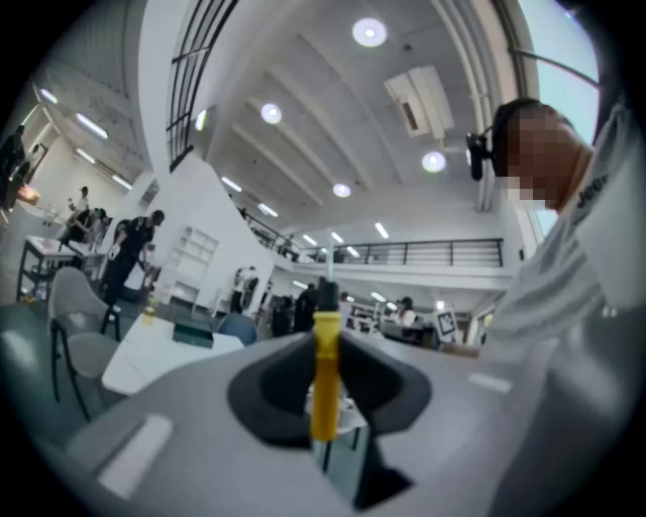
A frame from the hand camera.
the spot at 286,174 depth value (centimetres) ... 614.7
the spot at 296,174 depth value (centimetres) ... 630.2
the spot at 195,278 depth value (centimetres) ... 313.2
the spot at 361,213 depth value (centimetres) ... 595.4
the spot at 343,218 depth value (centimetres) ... 654.2
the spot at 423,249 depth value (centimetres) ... 385.8
